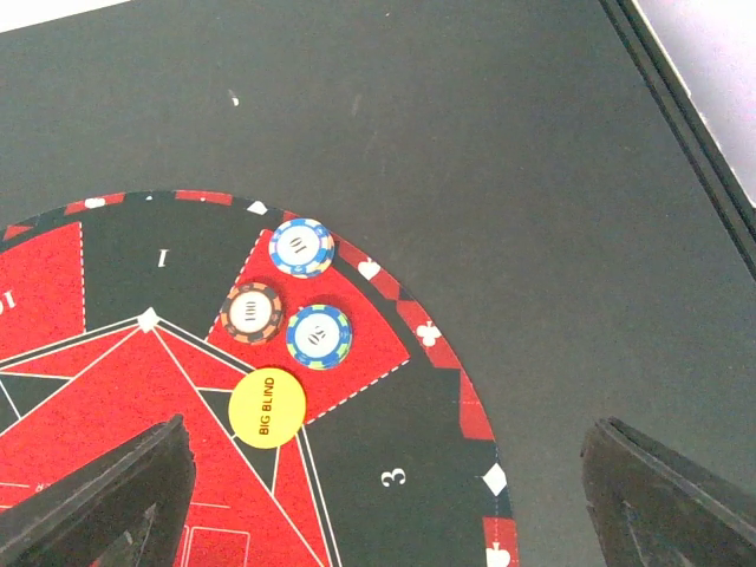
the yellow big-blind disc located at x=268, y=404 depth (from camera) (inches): 11
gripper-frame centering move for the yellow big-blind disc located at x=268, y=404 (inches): left: 3 and down: 5
